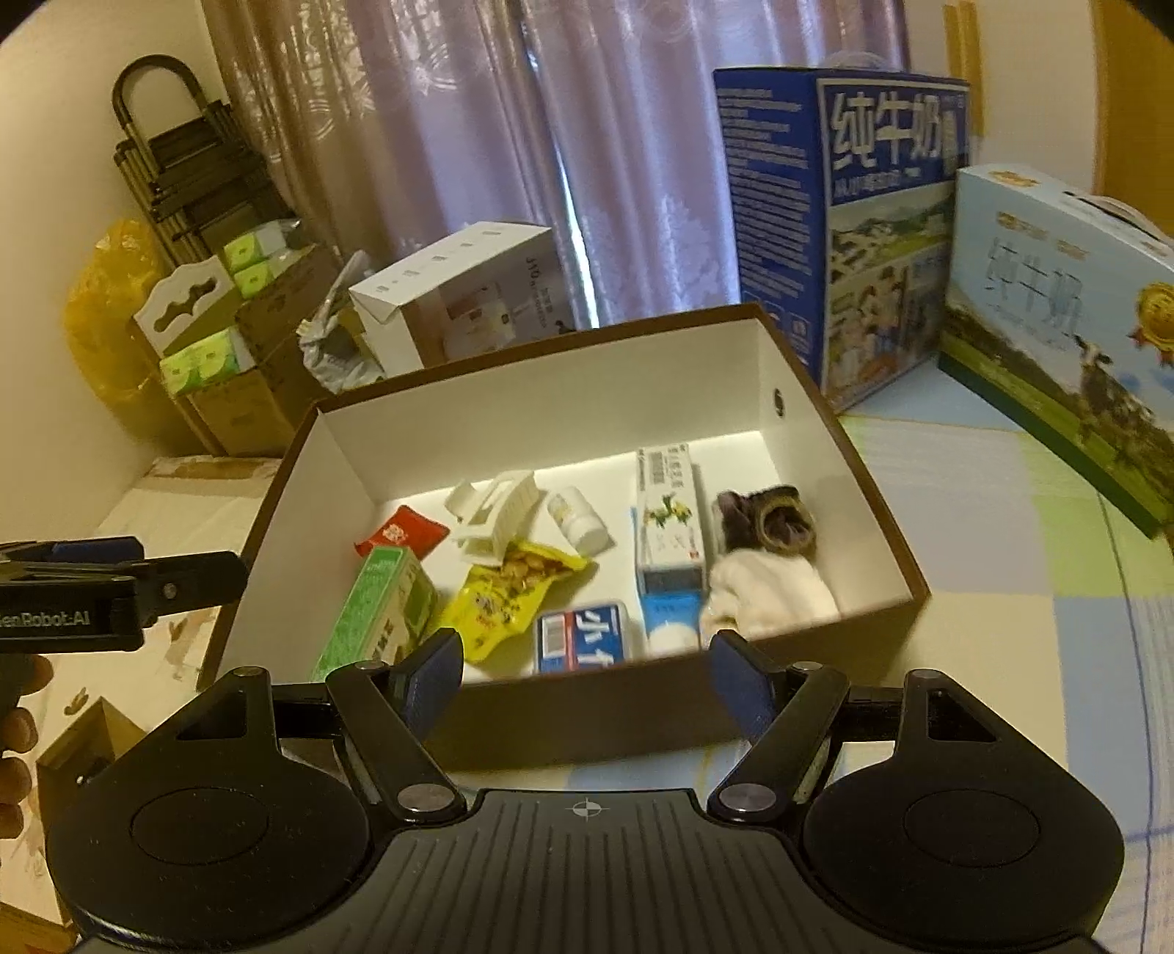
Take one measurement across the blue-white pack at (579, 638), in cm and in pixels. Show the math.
Real size ≈ 5.1 cm
Edge pixels: (535, 645), (625, 632)
Apparent size = √((625 − 535)² + (645 − 632)²) = 91 px
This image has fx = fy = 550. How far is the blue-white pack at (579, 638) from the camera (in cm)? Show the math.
Distance = focal length × real size / apparent size = 550 × 5.1 / 91 = 30.8 cm
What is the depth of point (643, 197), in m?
1.207
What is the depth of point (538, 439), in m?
0.423
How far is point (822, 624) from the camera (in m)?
0.183
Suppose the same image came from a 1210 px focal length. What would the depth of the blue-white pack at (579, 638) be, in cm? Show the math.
Distance = focal length × real size / apparent size = 1210 × 5.1 / 91 = 67.8 cm
